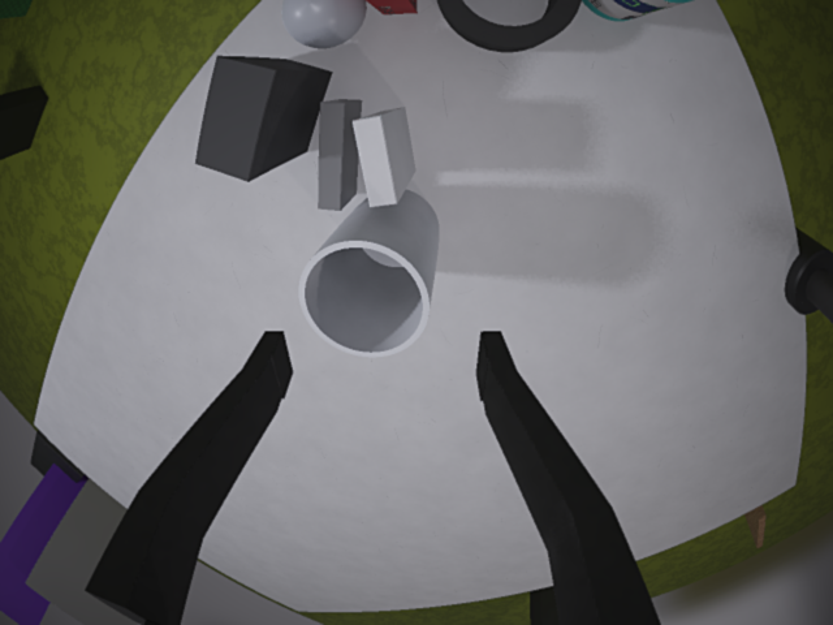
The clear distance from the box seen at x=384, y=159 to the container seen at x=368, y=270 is 1cm.
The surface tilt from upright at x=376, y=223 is 0 degrees.
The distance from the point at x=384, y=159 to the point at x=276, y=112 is 8cm.
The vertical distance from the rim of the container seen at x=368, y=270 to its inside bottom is 13cm.
